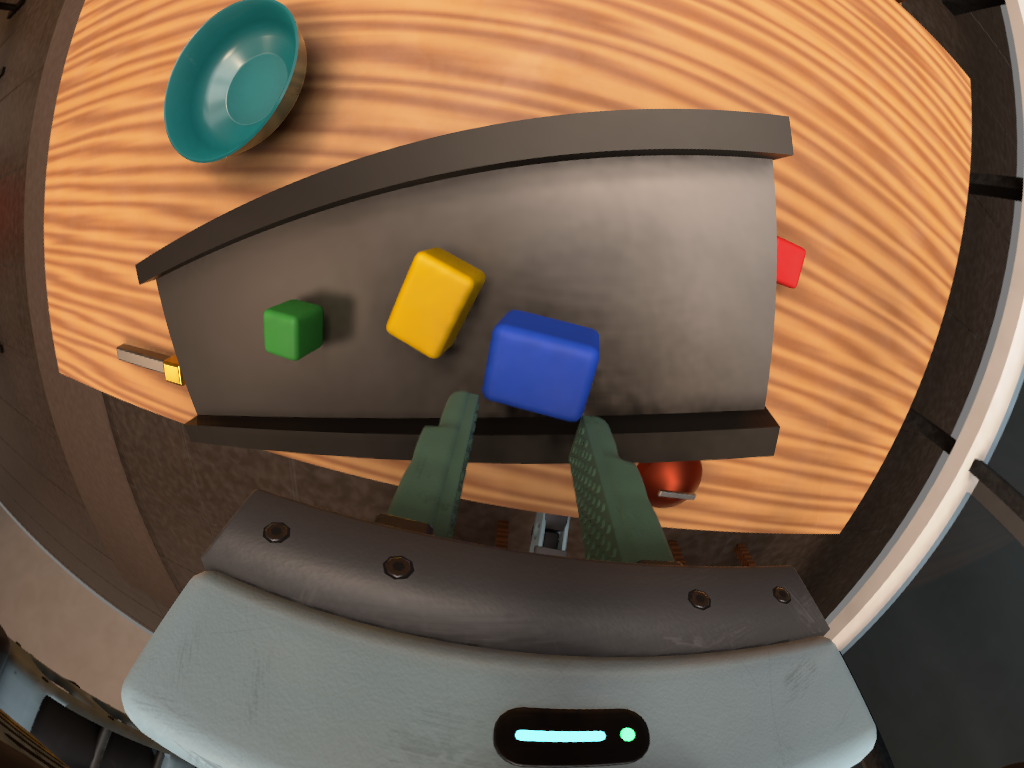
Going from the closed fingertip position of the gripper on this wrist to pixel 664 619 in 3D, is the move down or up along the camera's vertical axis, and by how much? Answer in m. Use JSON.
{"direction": "down", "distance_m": 0.021}

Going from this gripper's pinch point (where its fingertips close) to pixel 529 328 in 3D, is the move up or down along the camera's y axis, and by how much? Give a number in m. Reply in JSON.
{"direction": "up", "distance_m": 0.035}

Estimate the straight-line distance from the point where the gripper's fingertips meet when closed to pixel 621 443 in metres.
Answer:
0.069

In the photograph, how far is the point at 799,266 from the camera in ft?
0.842

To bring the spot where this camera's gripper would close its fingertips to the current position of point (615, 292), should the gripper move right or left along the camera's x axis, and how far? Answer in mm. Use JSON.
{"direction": "right", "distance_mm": 45}

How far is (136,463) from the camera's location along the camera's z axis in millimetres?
1426

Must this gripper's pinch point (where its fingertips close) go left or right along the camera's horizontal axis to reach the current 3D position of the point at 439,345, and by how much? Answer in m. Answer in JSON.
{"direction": "left", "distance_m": 0.040}

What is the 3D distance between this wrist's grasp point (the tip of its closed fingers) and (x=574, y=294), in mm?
76

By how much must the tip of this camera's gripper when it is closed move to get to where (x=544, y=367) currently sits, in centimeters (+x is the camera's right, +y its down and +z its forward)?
(0.6, -2.2, -1.7)

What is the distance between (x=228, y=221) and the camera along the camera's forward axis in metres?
0.190

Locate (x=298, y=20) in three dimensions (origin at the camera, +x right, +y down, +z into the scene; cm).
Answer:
(-18.7, -31.9, 21.2)

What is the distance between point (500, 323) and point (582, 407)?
1.61 inches

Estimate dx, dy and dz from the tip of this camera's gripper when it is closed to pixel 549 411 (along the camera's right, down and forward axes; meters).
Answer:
(0.008, -0.007, -0.010)

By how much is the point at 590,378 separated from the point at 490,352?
3.5 cm

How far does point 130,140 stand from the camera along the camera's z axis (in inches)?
9.42

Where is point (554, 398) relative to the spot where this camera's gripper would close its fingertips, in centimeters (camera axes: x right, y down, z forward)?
(1.0, -1.1, -1.3)

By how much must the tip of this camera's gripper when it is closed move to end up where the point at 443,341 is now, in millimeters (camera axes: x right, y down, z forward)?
(-38, -37, 36)

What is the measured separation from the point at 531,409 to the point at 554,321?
3.4 centimetres

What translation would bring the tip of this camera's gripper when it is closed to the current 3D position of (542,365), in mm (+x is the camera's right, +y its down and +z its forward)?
(5, -23, -17)

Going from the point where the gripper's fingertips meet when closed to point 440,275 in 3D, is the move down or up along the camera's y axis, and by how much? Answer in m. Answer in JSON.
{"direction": "up", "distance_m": 0.065}
